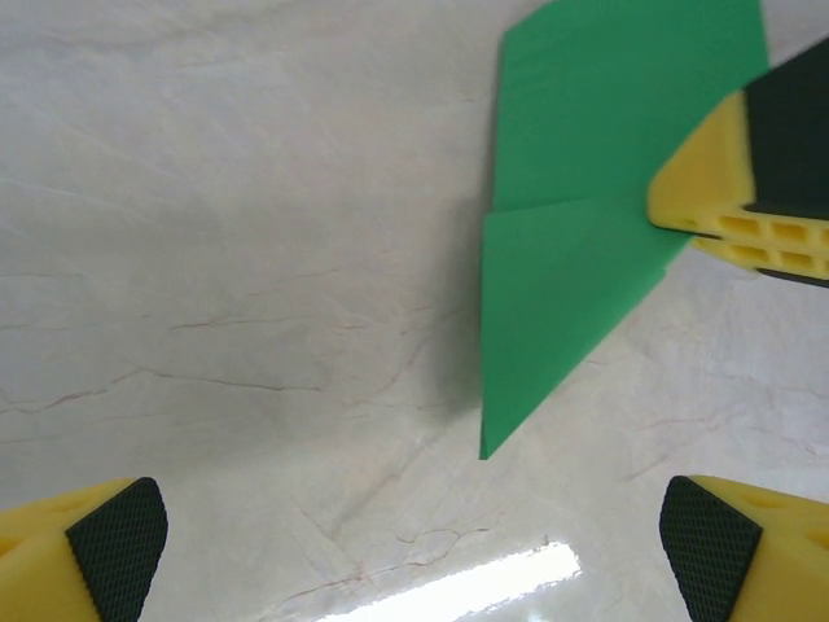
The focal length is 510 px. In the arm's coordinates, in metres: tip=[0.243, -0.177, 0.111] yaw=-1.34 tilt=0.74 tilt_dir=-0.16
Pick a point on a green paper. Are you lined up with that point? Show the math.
Green paper: pixel (609, 80)
Where the gripper would land if lowered straight down: (321, 467)
Offset right in the image ≈ 0.112 m
Offset up in the image ≈ 0.158 m
Image right, in the arm's axes = (cos(yaw), sin(yaw)) = (cos(-1.34), sin(-1.34)) = (0.229, -0.973)
Image up, in the arm's axes = (-sin(yaw), cos(yaw)) = (0.973, 0.229)
Move = offset right × image right + offset up × image up = 0.112 × (0.229, -0.973) + 0.158 × (0.973, 0.229) = (0.179, -0.073) m
New position = tip + move = (0.243, -0.177) + (0.179, -0.073) = (0.422, -0.250) m
Distance to move = √(0.179² + (-0.073)²) = 0.193 m
Lined up (within 0.02 m)? 0.193 ≥ 0.02, so no
